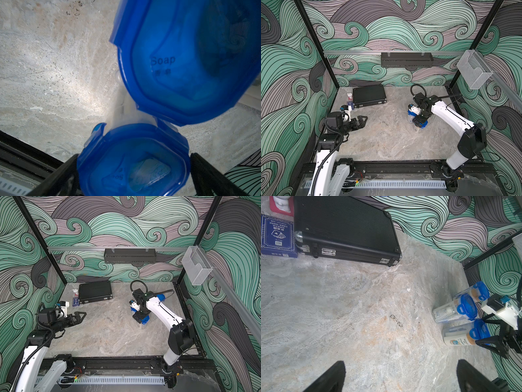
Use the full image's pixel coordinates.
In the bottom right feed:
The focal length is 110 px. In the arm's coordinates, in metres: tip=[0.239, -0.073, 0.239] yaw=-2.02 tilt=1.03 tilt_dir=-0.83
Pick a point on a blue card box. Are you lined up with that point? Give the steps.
Blue card box: at (276, 236)
Spot straight below the gripper: (349, 359)
Error right in the image ≈ -0.211 m
Error up in the image ≈ 0.248 m
Image right, in the arm's axes = (cos(yaw), sin(yaw)) = (cos(-2.02), sin(-2.02)) = (-0.434, -0.901)
Image up, in the arm's axes = (-sin(yaw), cos(yaw)) = (0.901, -0.434)
Move = error right * image right + error up * image up = -0.211 * (-0.434, -0.901) + 0.248 * (0.901, -0.434) = (0.315, 0.082) m
Goal = tip + move = (0.239, -0.073) + (0.315, 0.082) = (0.554, 0.009) m
Distance to move = sqrt(0.315^2 + 0.082^2) = 0.325 m
Lined up (within 0.02 m)? 0.325 >= 0.02, so no
